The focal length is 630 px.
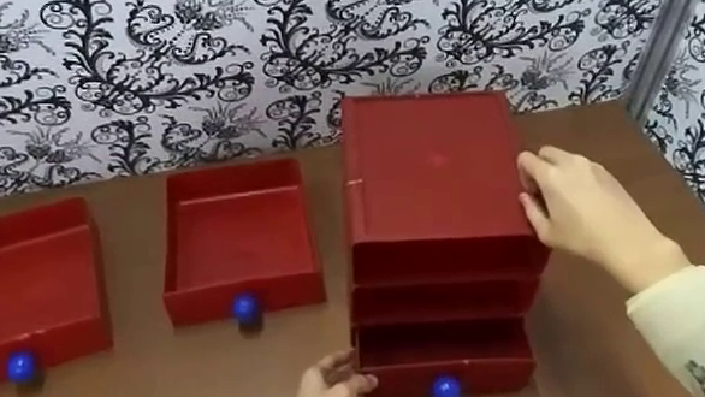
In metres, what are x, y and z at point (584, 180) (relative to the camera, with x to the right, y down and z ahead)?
(0.189, -0.016, 0.516)

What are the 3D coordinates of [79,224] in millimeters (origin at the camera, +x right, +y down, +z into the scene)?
(-346, 32, 791)

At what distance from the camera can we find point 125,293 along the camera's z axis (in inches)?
30.80

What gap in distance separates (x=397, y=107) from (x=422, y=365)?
26.9 centimetres

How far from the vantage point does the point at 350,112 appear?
0.674 meters

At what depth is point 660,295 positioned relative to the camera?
46.3 cm

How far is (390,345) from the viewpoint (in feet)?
2.394

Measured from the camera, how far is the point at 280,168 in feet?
2.844

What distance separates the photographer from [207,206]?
0.867 meters

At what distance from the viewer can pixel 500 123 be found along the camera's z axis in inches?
26.87

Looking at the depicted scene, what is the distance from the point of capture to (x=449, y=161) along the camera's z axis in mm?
647

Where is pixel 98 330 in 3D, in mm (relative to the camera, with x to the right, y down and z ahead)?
(-289, 148, 721)

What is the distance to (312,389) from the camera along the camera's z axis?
0.616 m
